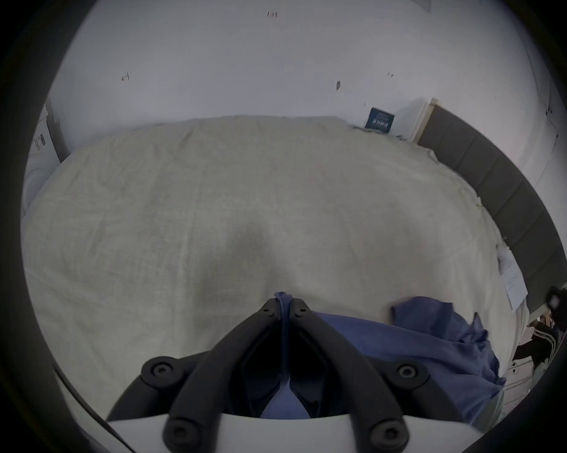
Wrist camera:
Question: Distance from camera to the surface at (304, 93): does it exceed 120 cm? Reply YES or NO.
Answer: NO

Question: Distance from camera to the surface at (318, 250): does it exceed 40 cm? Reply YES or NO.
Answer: NO

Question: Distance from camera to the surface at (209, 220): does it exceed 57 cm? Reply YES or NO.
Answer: NO

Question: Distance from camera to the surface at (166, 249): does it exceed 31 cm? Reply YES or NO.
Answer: NO

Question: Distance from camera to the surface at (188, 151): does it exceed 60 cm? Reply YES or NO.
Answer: NO

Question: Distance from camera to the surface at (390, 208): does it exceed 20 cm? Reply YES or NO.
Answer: YES

